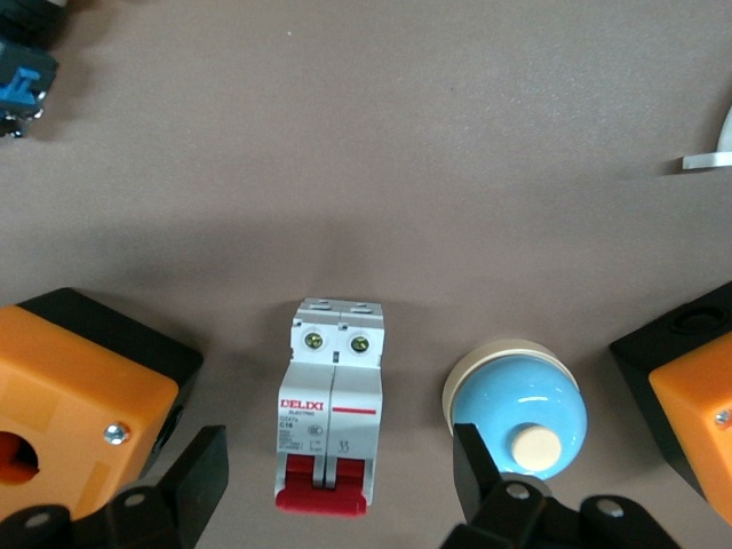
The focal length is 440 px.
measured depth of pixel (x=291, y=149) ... 7.7 inches.
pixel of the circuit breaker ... (x=332, y=406)
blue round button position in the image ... (x=514, y=412)
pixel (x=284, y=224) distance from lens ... 7.9 inches.
